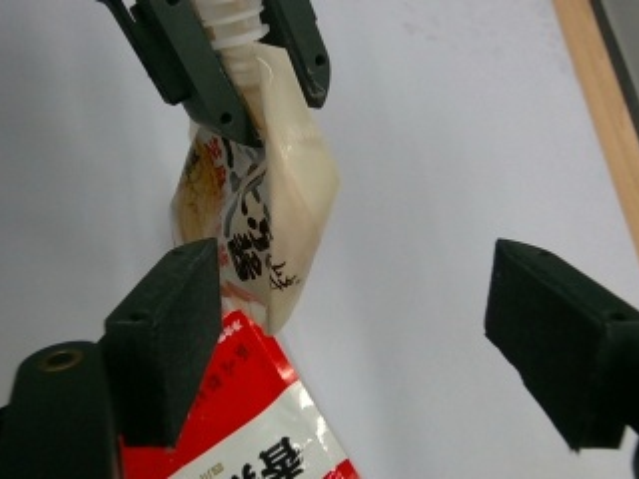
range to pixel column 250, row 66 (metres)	0.099
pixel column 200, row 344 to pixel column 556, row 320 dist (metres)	0.066
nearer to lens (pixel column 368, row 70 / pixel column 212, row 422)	pixel column 212, row 422
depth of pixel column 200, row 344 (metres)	0.086
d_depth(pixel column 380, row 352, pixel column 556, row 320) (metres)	0.219
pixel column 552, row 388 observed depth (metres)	0.078
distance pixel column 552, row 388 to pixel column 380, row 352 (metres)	0.222
